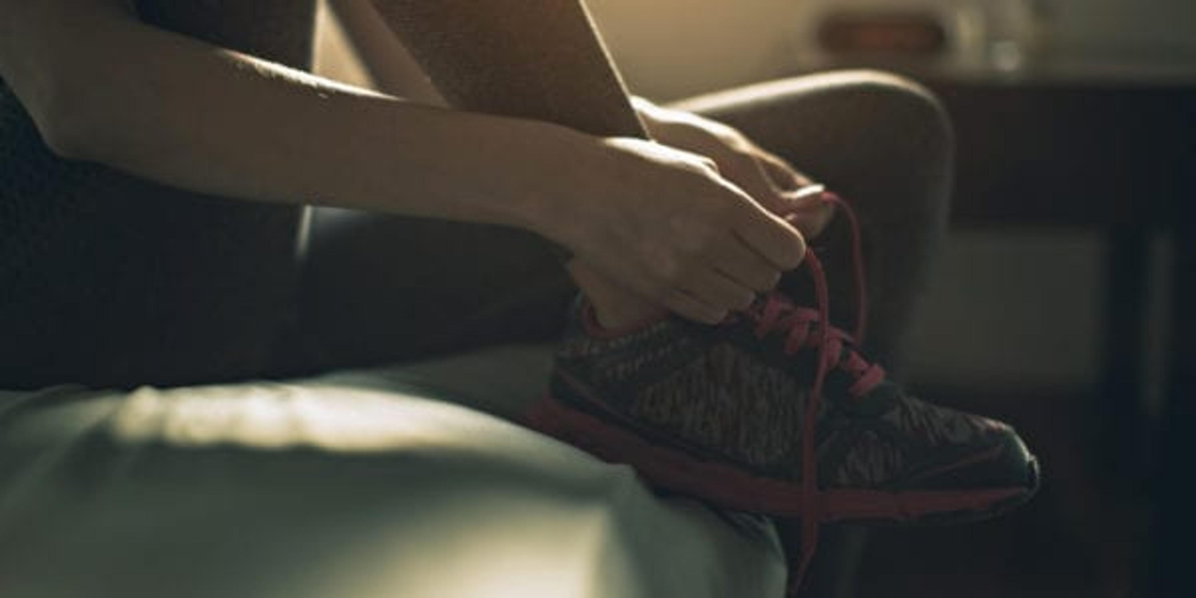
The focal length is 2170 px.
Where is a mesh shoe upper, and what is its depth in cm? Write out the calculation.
Position in the image: (770, 402)
Endpoints: (559, 352), (1025, 474)
Apparent span = √((1025 - 559)² + (474 - 352)²) = 482 px
Real span ≈ 24.7 cm
Distance = focal length · real span / apparent span = 2170 · 24.7 / 482 = 111.2 cm
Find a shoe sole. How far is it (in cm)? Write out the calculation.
Position in the image: (767, 488)
Endpoints: (526, 420), (1029, 499)
Apparent span = √((1029 - 526)² + (499 - 420)²) = 509 px
Real span ≈ 25.8 cm
Distance = focal length · real span / apparent span = 2170 · 25.8 / 509 = 110.0 cm
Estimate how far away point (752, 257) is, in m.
1.086
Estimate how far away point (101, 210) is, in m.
1.132
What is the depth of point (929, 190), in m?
1.249
